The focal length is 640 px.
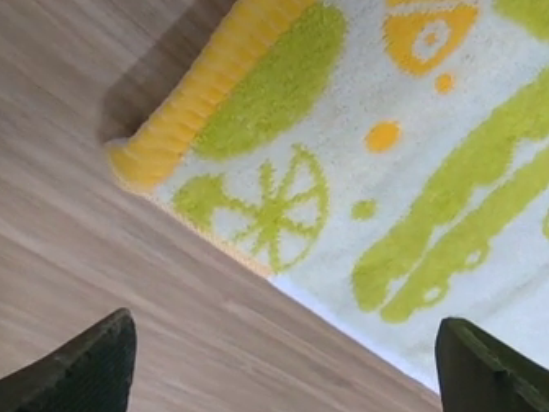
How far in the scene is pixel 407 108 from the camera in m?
0.193

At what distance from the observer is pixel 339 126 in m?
0.192

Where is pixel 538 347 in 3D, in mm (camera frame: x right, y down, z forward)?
(127, 68, 299)

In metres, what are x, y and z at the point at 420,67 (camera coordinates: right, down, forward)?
(0.042, -0.040, 0.186)

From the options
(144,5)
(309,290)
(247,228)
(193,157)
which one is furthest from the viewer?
(309,290)

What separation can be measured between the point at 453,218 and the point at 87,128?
0.129 m

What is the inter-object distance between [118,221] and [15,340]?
60 mm

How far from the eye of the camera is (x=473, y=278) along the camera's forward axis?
0.253 m

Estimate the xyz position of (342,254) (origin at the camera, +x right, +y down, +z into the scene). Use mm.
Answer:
(24, 17, 225)

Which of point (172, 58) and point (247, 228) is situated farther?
point (247, 228)

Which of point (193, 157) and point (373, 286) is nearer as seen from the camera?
point (193, 157)

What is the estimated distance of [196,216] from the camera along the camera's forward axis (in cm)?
19.5

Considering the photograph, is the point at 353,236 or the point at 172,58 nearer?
the point at 172,58

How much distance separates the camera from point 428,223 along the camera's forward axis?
227 mm

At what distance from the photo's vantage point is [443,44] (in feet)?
0.600

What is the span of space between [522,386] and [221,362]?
0.168 m

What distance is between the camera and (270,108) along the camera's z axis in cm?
18.2

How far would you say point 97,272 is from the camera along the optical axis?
0.205 meters

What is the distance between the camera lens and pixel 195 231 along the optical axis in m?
0.201

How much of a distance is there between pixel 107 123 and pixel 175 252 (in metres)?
0.052

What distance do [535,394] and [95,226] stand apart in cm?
13.9

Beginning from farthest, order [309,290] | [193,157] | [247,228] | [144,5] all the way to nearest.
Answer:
[309,290], [247,228], [193,157], [144,5]

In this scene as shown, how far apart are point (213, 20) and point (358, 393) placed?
0.187 metres
